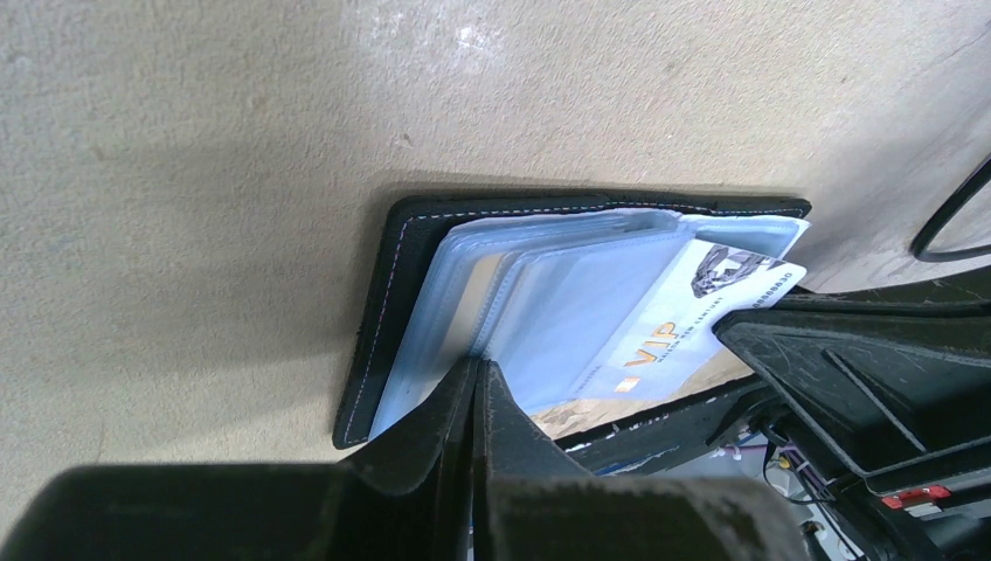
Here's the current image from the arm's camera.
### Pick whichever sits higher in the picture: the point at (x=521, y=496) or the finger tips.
the finger tips

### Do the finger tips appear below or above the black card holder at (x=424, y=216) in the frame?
below

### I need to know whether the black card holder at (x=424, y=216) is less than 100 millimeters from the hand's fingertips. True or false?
true

